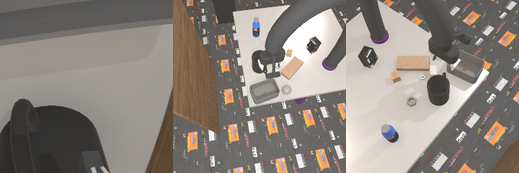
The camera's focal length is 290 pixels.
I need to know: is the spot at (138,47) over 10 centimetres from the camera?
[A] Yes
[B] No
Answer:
[A]
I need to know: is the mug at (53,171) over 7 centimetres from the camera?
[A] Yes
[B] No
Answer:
[A]
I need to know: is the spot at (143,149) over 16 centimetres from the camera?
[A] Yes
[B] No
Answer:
[A]
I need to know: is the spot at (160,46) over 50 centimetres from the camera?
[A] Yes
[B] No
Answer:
[B]
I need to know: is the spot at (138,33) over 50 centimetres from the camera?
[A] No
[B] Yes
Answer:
[A]
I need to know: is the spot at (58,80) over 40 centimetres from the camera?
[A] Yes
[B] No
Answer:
[B]
